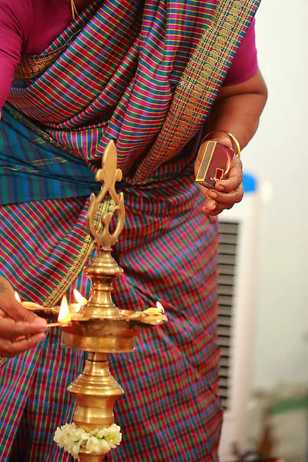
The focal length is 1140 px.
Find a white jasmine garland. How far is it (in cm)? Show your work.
Location: (87, 439)
Edge pixels: (54, 439), (121, 439)
Apparent size = 121 - 54 = 67 px
Physical size ~ 9.1 cm
Depth = focal length * physical size / apparent size = 1140 * 9.1 / 67 = 154.8 cm
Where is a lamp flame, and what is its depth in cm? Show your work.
Location: (64, 312)
Edge pixels: (64, 295), (64, 323)
Apparent size = 323 - 295 = 28 px
Physical size ~ 3.8 cm
Depth = focal length * physical size / apparent size = 1140 * 3.8 / 28 = 154.7 cm
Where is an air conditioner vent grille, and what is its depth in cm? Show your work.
Location: (225, 301)
Edge pixels: (224, 407), (227, 222)
Apparent size = sqrt((227 - 224)**2 + (407 - 222)**2) = 185 px
Physical size ~ 53.3 cm
Depth = focal length * physical size / apparent size = 1140 * 53.3 / 185 = 328.4 cm
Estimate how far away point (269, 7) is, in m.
3.744
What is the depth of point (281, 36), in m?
3.778
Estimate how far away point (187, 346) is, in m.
2.117
